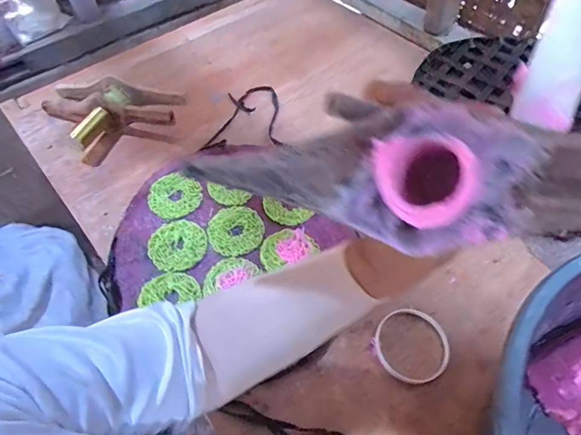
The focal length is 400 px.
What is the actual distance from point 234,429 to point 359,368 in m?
0.161

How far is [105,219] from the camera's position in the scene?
0.616 meters

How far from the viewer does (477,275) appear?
0.560 meters

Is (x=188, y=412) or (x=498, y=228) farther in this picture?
(x=188, y=412)

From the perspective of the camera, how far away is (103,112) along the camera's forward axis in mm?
684

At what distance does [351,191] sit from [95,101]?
24.73 inches

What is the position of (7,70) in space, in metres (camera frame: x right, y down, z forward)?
(-0.715, -0.371, 1.017)

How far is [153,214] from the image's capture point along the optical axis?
60.6 cm

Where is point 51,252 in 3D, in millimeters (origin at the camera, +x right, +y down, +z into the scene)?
(-757, 112, 1273)

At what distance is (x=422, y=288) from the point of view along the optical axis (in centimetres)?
54.4

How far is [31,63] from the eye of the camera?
1.015 meters

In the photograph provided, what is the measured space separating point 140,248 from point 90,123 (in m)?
0.252

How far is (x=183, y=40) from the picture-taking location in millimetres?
889

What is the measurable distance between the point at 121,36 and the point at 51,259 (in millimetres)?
713

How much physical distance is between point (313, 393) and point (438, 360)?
0.159 m

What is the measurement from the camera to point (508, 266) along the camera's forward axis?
564mm

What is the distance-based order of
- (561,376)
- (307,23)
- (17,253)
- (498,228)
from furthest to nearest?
1. (17,253)
2. (307,23)
3. (561,376)
4. (498,228)

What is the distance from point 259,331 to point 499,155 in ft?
0.714

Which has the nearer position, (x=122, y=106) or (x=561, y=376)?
(x=561, y=376)

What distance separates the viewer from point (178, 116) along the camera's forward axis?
72.5 cm

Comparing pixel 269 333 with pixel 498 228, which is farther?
pixel 269 333

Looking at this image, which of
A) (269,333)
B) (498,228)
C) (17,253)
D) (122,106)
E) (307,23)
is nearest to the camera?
(498,228)

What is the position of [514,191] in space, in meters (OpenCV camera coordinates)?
(0.095, -0.011, 0.170)
